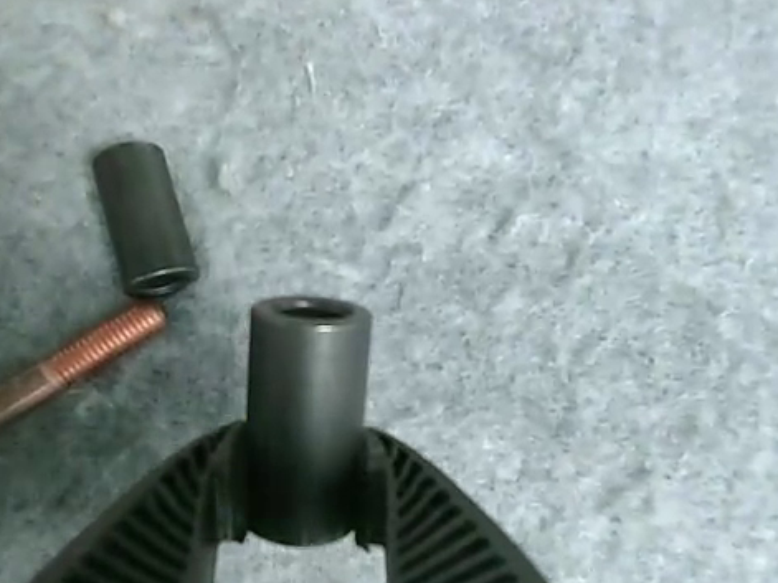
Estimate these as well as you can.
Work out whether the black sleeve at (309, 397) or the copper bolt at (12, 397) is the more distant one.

copper bolt

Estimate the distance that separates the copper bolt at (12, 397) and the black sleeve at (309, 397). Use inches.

3

